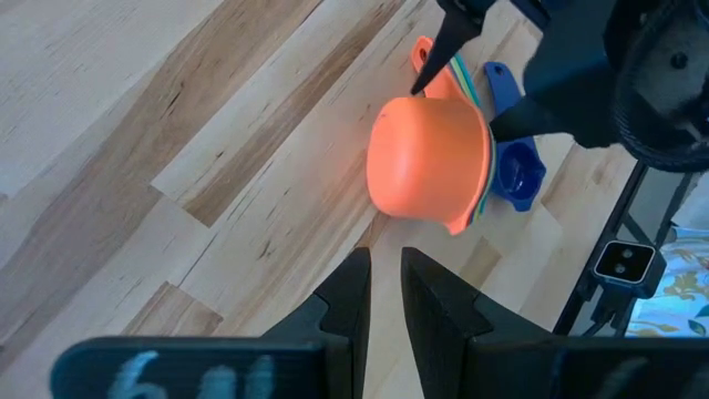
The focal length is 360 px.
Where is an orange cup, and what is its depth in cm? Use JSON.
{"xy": [427, 155], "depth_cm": 20.8}
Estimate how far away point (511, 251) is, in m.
0.33
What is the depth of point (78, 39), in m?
0.20
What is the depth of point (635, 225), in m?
0.41
